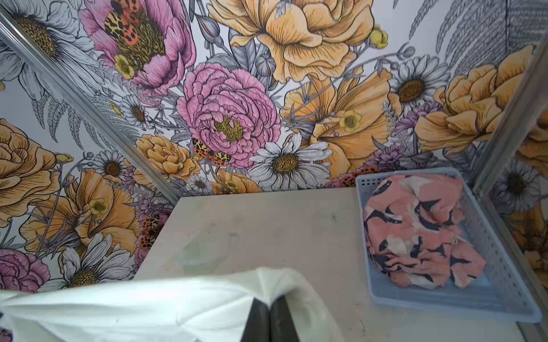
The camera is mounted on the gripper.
light blue perforated basket pixel: x=486, y=225
viewer distance to the pink garment: 483 mm
